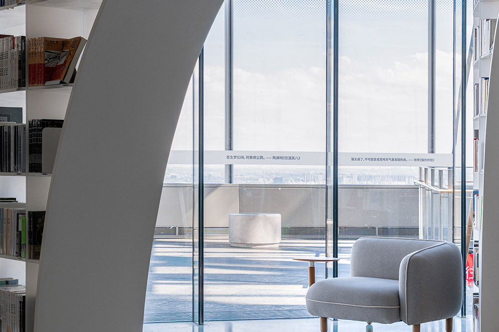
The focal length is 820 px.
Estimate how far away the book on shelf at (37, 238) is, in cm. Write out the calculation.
Edges: (36, 211), (30, 259)
Real size ~ 26.1 cm
Size in the image = sqrt((36 - 30)**2 + (259 - 211)**2) = 48 px
Distance = focal length * real size / size in the image = 820 * 26.1 / 48 = 445.9 cm
